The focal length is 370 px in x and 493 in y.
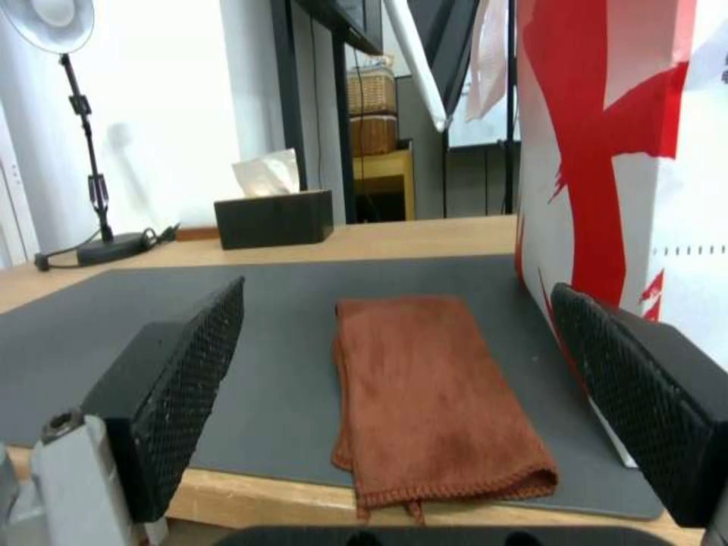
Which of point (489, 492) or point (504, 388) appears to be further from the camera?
point (504, 388)

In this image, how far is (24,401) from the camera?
34.2 centimetres

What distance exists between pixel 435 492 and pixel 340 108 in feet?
4.25

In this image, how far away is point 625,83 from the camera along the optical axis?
0.622 feet

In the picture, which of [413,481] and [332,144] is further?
[332,144]

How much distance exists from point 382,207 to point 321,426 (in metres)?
2.41

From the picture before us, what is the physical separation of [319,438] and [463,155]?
104.61 inches

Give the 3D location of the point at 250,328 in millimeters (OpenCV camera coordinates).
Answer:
(-131, 46, 423)

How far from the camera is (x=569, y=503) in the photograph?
179 millimetres

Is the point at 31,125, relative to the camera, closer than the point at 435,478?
No

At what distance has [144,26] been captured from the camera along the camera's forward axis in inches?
35.17

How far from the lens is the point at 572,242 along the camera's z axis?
250mm

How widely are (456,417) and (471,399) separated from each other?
0.02 m

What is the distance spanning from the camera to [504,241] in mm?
616

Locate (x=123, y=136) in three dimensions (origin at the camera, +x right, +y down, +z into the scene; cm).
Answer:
(-64.1, -27.7, 97.5)

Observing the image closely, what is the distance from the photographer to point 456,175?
2.74m

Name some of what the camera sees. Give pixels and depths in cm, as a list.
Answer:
- towel [431,393]: 22.6 cm
- black tissue box [274,215]: 75.7 cm

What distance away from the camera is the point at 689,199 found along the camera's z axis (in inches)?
6.59
